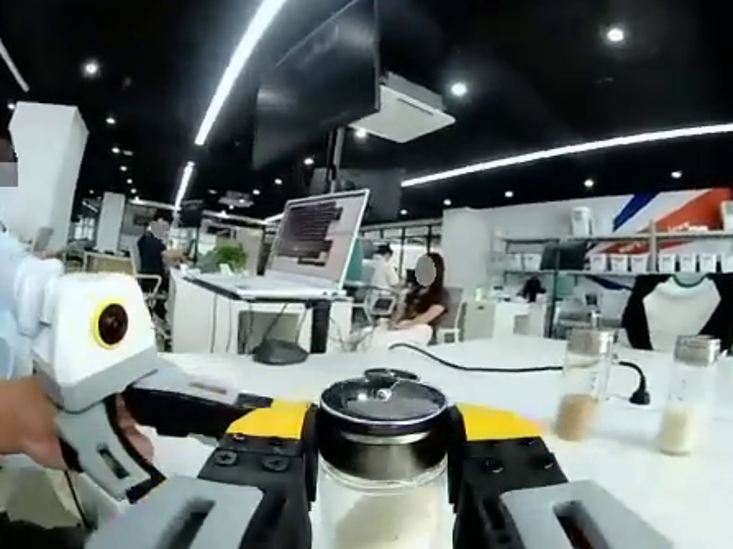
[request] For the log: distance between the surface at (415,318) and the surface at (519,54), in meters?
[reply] 2.449 m
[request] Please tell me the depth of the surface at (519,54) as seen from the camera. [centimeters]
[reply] 237.9 cm
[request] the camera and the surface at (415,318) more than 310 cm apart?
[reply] Nope
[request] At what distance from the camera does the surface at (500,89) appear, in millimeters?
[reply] 2964 mm
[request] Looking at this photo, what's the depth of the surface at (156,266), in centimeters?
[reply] 314.4 cm
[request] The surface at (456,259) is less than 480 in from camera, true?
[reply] Yep
